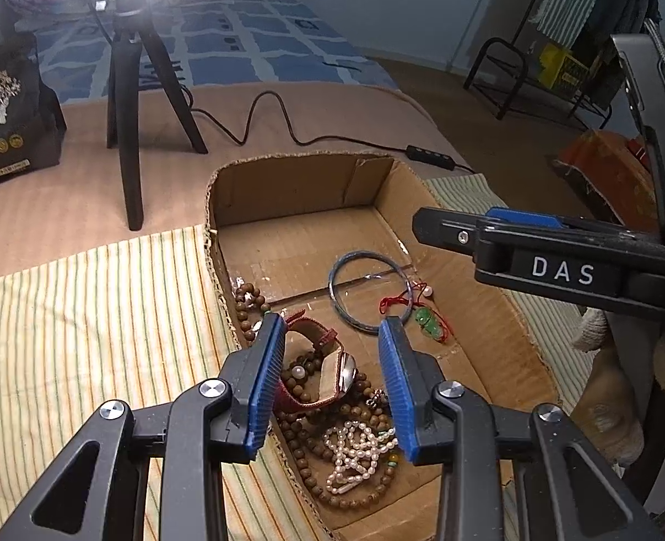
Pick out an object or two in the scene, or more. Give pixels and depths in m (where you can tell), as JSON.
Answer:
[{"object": "shallow cardboard box", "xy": [466, 280]}, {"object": "red-strap watch", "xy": [328, 369], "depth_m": 0.203}, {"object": "blue bangle", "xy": [370, 292]}, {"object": "pearl strand", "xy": [356, 453]}]

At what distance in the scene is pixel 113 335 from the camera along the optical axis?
0.195 metres

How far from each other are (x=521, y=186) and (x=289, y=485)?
130.9cm

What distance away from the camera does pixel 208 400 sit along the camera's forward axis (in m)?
0.071

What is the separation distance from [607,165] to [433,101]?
34.14 inches

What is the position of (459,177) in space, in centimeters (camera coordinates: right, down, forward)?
(16.3, -11.7, 40.2)

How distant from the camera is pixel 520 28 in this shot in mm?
1170

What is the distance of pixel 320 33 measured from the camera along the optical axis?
695 millimetres

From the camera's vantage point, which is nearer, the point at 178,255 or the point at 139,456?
the point at 139,456

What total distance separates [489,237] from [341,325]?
15.7cm

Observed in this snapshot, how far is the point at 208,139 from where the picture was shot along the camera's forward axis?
13.19 inches

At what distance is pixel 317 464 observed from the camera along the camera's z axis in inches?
7.08

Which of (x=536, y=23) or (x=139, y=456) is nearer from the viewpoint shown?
(x=139, y=456)

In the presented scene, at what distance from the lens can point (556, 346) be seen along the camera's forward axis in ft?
0.952

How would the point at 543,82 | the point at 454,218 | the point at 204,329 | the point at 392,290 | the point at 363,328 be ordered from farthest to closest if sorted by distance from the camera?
the point at 543,82
the point at 392,290
the point at 363,328
the point at 204,329
the point at 454,218

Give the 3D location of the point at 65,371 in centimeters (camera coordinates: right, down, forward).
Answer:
(-17.8, 7.3, 16.8)

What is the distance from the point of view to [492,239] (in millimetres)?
101

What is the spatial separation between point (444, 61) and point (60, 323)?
215.2 cm
